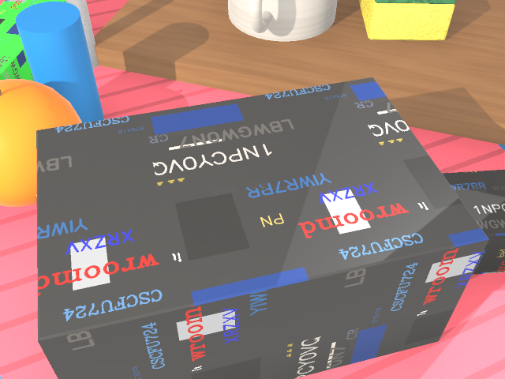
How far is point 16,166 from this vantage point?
0.304 meters

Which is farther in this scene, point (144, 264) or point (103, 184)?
point (103, 184)

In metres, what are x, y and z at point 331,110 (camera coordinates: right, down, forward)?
(0.040, -0.040, 0.282)

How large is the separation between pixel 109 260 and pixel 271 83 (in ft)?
0.777

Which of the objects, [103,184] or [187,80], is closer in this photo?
[103,184]

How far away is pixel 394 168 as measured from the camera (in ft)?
0.833

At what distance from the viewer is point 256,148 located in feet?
0.862

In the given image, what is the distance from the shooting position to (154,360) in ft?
0.736

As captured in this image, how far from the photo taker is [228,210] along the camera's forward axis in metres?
0.236

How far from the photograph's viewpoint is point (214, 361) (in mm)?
238

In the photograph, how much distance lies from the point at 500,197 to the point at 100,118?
267 millimetres

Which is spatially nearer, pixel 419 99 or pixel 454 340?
pixel 454 340

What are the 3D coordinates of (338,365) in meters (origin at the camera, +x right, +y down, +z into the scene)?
(0.042, 0.087, 0.275)

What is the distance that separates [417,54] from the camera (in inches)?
17.29

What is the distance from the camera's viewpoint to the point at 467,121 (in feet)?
1.276

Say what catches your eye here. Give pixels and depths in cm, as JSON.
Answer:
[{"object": "box", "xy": [245, 238], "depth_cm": 22.5}]

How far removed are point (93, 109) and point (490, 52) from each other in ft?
1.008

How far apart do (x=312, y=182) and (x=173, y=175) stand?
6.2cm
